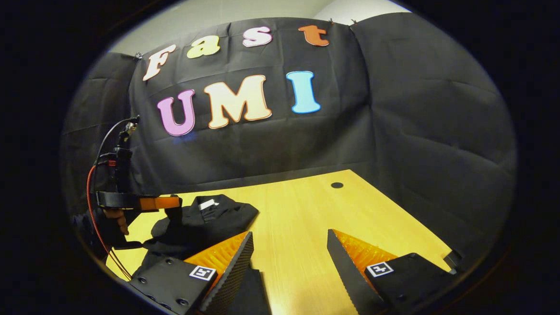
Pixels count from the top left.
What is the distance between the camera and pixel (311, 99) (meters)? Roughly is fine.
The camera is 0.83 m from pixel (311, 99).
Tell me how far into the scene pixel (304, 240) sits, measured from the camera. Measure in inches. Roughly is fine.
I'd say 13 in.
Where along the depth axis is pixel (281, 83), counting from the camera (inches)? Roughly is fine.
I'd estimate 32 in.
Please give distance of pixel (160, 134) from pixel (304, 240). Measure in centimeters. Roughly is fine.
Somewhere around 105 cm.
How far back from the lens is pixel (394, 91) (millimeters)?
Its depth is about 632 mm.
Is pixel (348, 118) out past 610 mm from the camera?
yes
